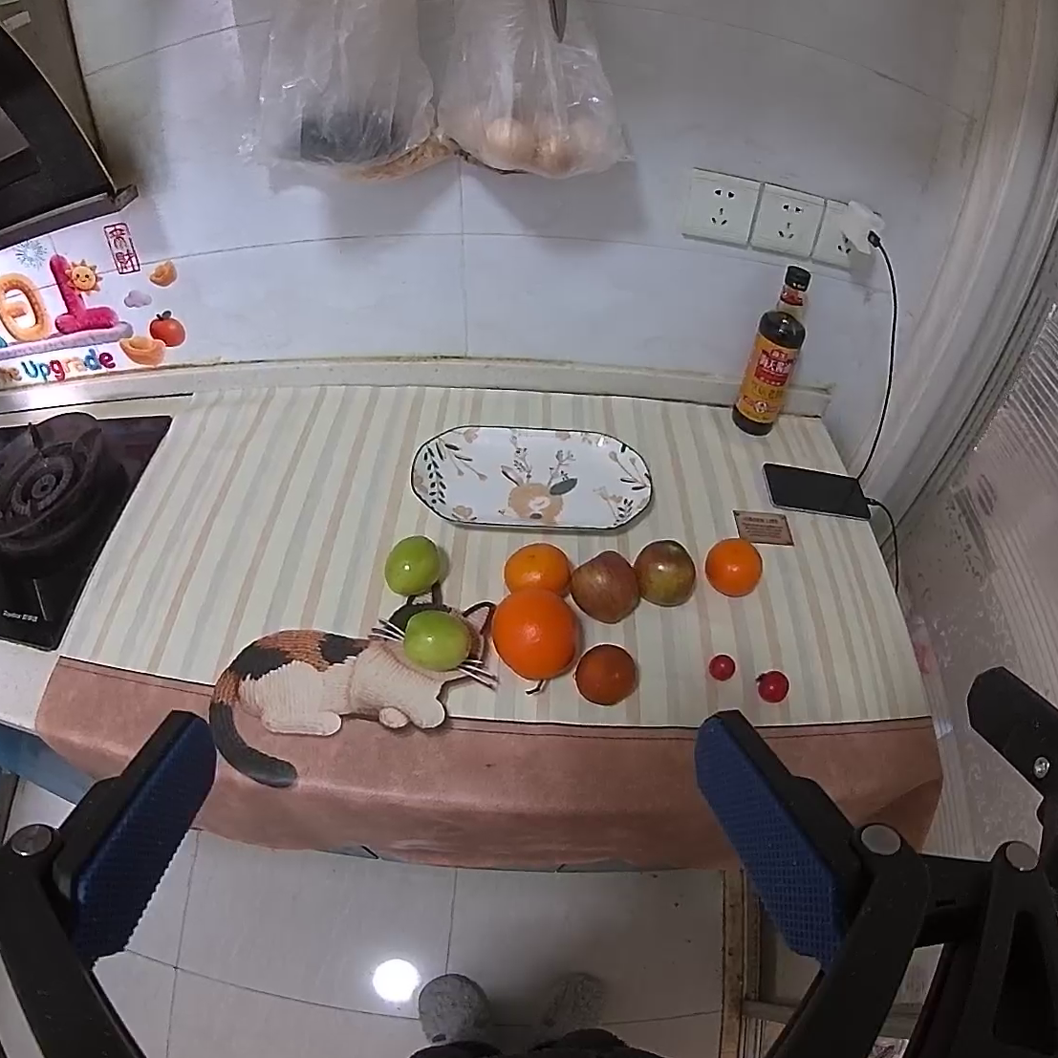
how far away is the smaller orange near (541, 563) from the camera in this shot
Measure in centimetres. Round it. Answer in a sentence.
I'd estimate 57 centimeters.
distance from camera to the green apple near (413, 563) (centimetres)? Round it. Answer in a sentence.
I'd estimate 58 centimeters.
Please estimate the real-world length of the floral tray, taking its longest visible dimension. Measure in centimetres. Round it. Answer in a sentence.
My estimate is 28 centimeters.
